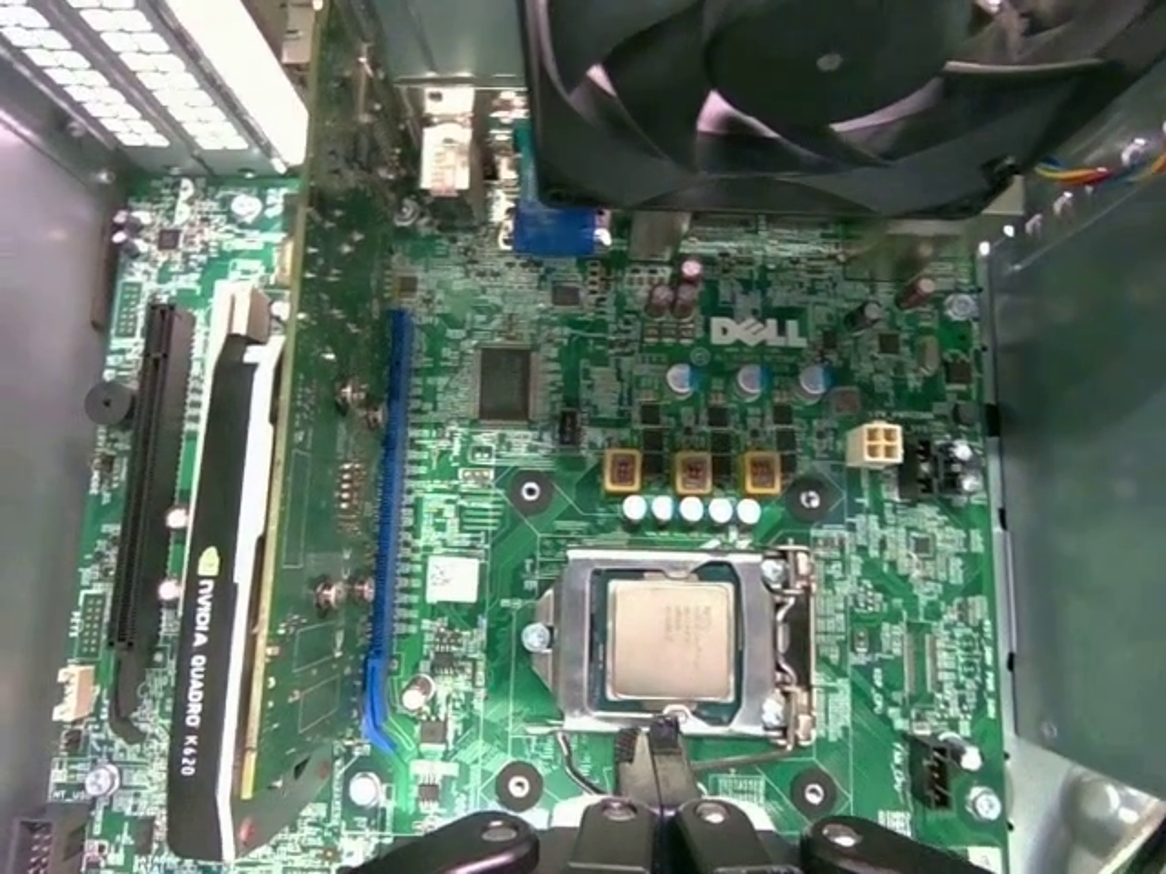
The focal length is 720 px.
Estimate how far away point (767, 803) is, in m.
0.184
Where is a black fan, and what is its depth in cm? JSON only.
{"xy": [811, 108], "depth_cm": 11.7}
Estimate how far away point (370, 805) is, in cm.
18.1
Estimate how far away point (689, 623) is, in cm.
18.4
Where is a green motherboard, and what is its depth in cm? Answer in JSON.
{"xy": [569, 401], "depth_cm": 19.8}
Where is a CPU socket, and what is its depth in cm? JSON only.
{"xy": [698, 638], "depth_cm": 18.4}
